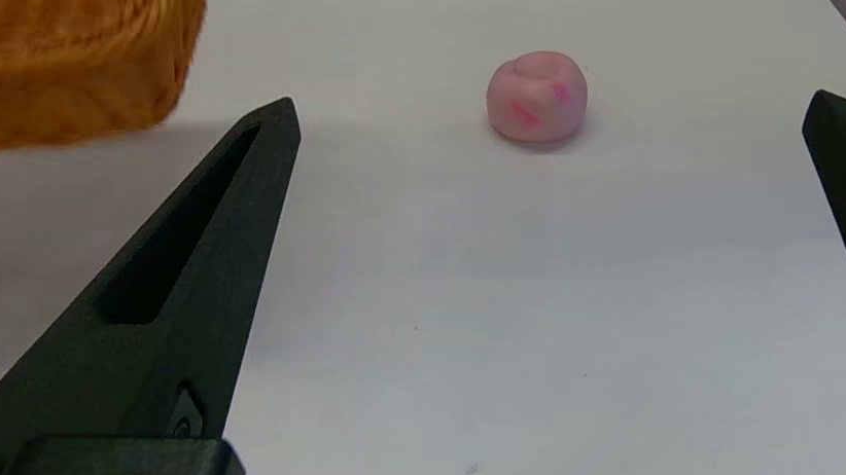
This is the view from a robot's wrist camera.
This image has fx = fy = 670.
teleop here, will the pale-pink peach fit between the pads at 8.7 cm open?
Yes.
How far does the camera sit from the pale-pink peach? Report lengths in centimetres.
39.2
